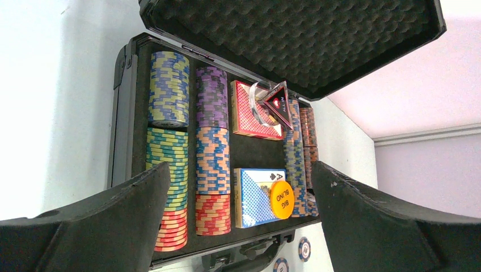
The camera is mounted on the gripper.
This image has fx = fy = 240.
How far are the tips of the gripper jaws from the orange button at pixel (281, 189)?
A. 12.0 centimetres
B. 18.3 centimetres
B
